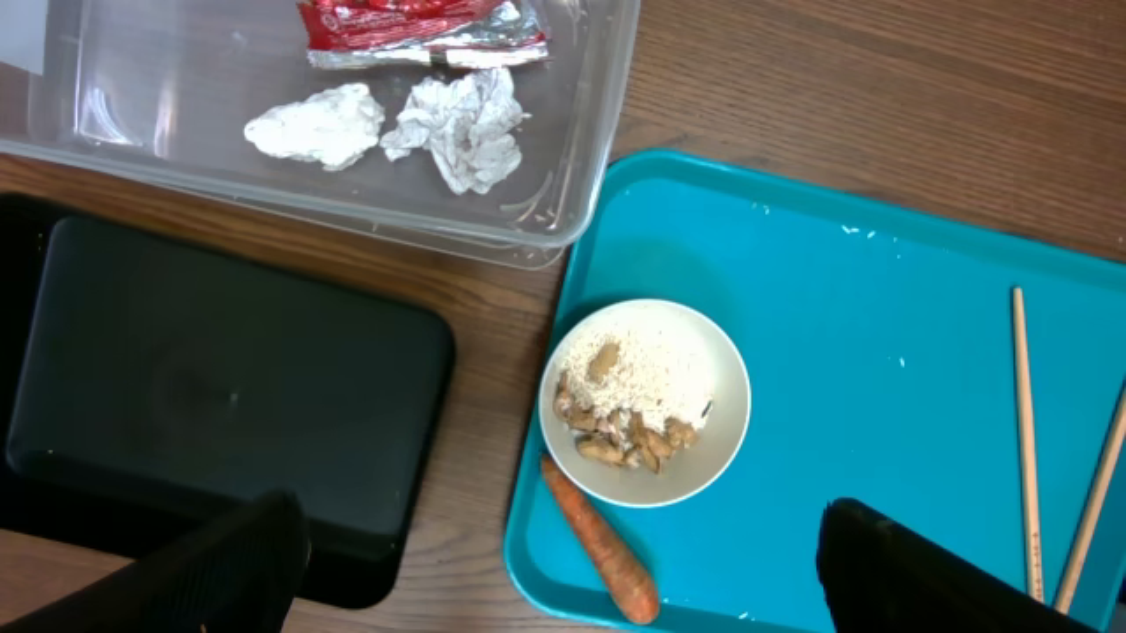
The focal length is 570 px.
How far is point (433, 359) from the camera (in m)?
0.359
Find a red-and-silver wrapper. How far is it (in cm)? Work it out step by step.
Pixel: (463, 34)
Endpoints: (308, 34), (546, 34)
Span in the image = 546 - 308 = 238 px
Physical span ≈ 12.5 cm
Distance = focal length · physical span / span in the image = 570 · 12.5 / 238 = 29.9 cm
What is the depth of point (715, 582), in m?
0.384
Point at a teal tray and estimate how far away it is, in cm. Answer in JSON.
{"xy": [854, 287], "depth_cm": 36.8}
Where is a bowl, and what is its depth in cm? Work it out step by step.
Pixel: (636, 489)
Endpoints: (539, 403), (750, 403)
Span in the image = 750 - 539 = 211 px
Physical span ≈ 12.2 cm
Distance = focal length · physical span / span in the image = 570 · 12.2 / 211 = 33.0 cm
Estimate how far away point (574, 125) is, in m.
0.345
